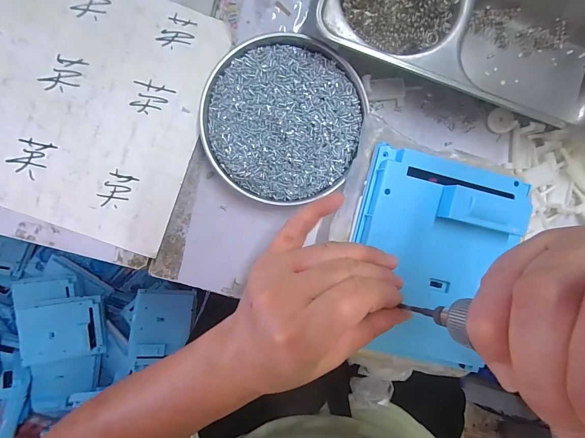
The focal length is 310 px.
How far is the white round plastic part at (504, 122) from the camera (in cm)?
28.0
